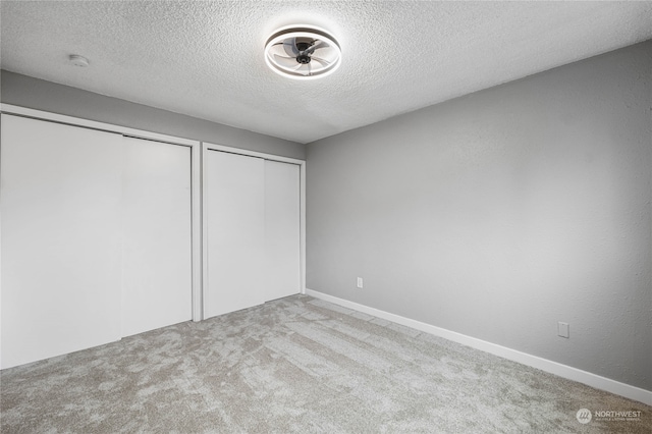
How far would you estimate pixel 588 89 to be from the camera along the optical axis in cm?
209

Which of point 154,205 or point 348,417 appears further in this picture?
point 154,205

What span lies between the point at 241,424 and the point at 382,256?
2306 mm

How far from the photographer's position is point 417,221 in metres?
3.13

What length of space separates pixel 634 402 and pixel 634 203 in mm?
1360

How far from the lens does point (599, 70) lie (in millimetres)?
2049

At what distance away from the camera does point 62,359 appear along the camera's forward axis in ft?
8.01

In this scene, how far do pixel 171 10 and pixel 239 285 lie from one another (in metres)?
3.02

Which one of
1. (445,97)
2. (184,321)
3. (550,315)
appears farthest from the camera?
(184,321)

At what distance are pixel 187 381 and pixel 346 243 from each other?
2411mm

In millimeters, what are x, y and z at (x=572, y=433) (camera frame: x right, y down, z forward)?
(1432, 1260, 1604)

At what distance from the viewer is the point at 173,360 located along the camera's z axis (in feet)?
8.00

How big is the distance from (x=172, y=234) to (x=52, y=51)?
1.88 meters

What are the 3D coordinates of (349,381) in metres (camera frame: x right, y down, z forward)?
(0.18, 1.27, 2.13)

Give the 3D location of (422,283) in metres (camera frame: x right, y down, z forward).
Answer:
(1.08, 0.75, 3.09)

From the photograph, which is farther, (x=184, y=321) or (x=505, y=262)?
(x=184, y=321)

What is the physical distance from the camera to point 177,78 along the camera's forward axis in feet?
7.89

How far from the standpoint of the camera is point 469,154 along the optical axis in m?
2.72

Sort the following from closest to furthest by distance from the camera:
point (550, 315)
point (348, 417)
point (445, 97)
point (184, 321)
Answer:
point (348, 417), point (550, 315), point (445, 97), point (184, 321)

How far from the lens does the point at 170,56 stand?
2.07 m

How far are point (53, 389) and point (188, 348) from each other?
92 centimetres

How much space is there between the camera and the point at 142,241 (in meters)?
3.02

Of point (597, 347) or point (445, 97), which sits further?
point (445, 97)
